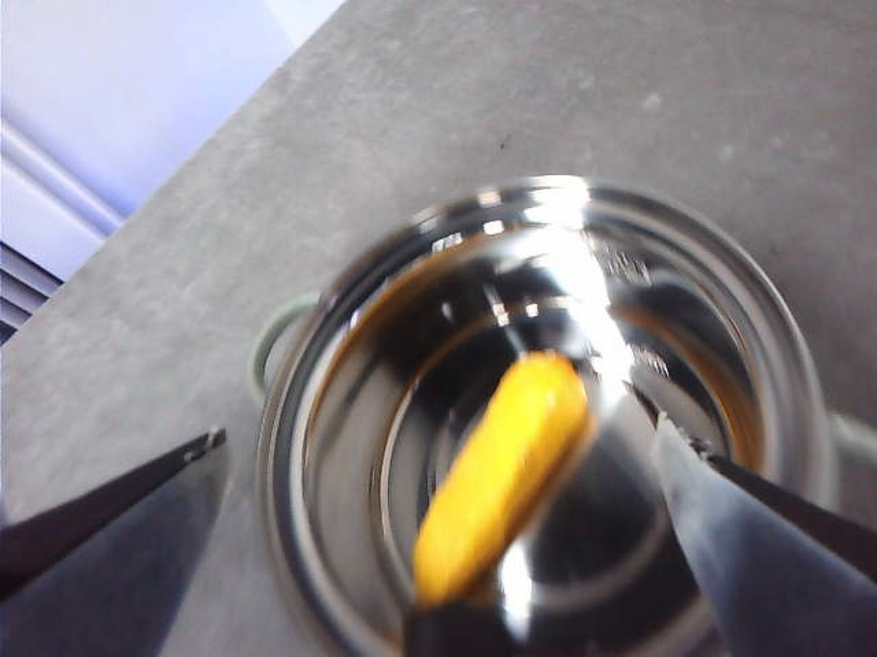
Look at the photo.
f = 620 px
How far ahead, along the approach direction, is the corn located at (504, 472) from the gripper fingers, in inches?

5.4 inches

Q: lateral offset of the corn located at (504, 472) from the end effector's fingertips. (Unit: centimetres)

2.7 centimetres to the right

